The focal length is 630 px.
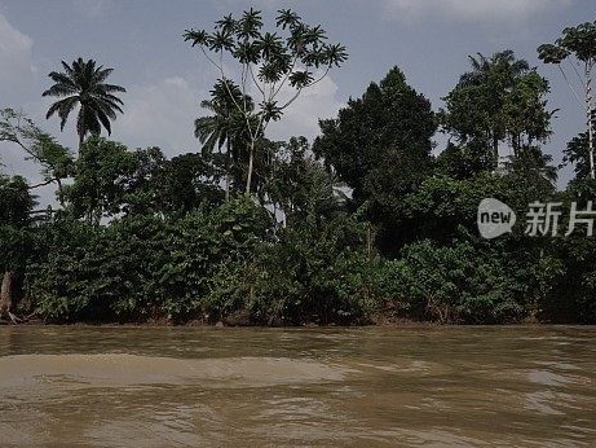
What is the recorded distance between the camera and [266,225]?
20.4 meters

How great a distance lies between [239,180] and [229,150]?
1.99 m

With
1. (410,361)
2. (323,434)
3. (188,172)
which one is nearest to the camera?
(323,434)

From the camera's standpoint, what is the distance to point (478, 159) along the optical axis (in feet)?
95.7

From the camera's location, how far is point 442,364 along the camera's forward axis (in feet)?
27.6

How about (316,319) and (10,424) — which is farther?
(316,319)

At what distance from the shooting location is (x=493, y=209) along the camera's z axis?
77.5 feet

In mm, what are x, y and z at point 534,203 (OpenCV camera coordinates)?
(7416, -638, 20638)

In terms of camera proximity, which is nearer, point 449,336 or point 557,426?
point 557,426

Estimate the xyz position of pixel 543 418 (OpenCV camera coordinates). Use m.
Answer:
(1.80, 1.43, 4.84)

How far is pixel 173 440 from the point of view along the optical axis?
3898 mm

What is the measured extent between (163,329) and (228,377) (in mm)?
11448

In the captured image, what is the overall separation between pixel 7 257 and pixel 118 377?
1601cm

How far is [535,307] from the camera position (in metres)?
20.9

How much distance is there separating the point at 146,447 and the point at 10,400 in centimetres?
199

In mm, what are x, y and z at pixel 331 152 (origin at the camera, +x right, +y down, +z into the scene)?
(1600, -3513, 31141)

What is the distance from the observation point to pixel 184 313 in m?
19.7

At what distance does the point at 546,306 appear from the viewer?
20.9m

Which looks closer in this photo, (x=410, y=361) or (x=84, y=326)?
(x=410, y=361)

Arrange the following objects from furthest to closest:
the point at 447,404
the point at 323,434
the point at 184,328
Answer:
the point at 184,328 > the point at 447,404 > the point at 323,434

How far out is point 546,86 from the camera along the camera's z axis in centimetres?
3144

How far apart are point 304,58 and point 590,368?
70.4 ft

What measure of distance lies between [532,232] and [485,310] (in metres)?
2.85
